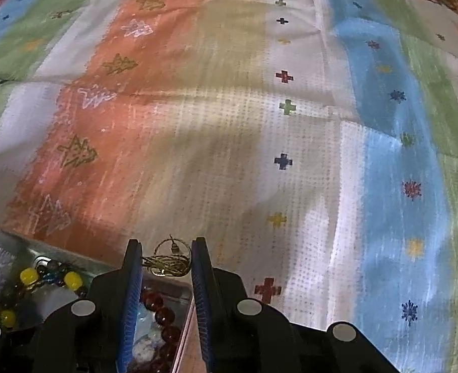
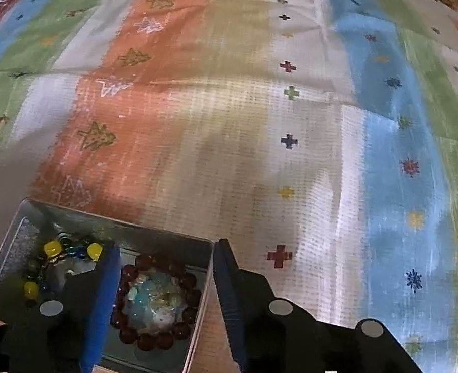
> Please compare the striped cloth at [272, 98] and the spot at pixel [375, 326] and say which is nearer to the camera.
The spot at pixel [375, 326].
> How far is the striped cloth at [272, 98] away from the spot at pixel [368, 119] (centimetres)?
10.9 cm.
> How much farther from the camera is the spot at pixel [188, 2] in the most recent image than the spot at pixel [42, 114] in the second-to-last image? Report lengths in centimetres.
13.5 cm.
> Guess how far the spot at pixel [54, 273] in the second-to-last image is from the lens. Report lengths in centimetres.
20.2 cm.
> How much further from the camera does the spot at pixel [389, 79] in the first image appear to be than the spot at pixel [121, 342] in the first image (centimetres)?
27.1 cm.
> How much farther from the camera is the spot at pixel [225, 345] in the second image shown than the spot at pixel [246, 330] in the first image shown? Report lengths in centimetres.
12.7 cm.
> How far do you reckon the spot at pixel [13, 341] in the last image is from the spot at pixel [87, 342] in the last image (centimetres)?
1.9 cm.
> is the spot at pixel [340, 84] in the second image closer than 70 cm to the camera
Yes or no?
Yes.
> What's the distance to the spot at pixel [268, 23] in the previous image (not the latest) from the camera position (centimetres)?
37.0 cm.
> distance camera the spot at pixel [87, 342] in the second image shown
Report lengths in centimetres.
6.6 cm.
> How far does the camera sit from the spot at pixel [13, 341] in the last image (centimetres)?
5.5 cm.
